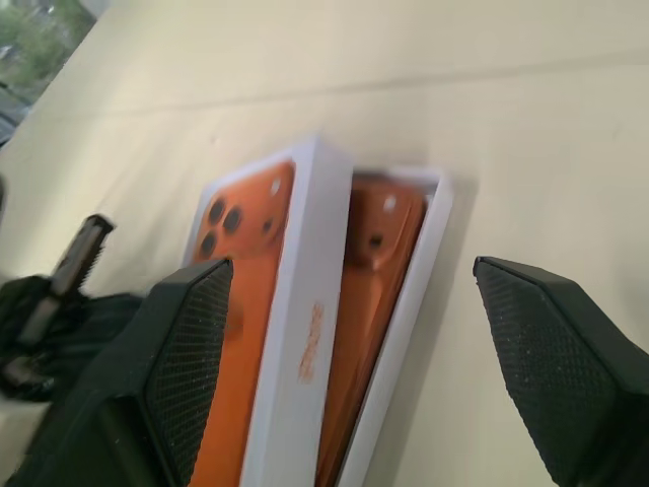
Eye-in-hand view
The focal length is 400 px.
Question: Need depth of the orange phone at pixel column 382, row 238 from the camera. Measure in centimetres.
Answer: 17.5 cm

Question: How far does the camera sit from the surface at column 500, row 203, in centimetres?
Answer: 18.0 cm

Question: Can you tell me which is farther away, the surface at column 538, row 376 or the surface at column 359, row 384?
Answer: The surface at column 359, row 384

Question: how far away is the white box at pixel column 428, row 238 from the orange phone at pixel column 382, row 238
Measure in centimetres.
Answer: 2.0 cm

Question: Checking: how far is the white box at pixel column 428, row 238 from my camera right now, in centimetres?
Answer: 17.6 cm

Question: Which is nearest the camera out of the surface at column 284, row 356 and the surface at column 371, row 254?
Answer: The surface at column 284, row 356

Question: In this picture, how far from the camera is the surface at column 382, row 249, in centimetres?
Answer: 17.3 cm

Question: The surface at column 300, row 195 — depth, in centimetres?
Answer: 16.9 cm

